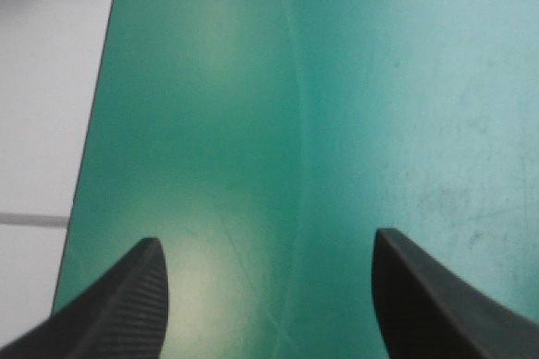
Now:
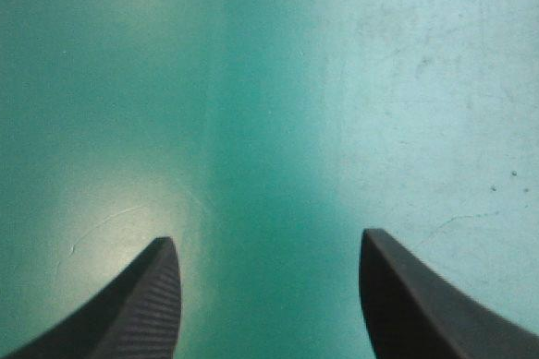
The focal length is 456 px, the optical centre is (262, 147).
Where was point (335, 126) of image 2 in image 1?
hidden
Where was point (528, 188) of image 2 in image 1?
out of view
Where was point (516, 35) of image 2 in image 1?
out of view
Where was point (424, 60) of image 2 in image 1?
[473, 237]
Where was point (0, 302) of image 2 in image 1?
out of view
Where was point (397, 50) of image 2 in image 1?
[449, 226]
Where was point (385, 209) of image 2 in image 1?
out of view
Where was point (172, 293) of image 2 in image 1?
on the gripper
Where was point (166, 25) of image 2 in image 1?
[263, 191]
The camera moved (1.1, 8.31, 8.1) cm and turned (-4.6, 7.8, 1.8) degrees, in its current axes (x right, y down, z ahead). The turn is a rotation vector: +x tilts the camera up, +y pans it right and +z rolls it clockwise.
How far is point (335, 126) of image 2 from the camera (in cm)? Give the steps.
Match in image 1: hidden, so can't triangulate
Depth ≈ 26.7 cm
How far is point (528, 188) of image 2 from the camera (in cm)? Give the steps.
Match in image 1: out of view, so can't triangulate
Depth ≈ 25.2 cm
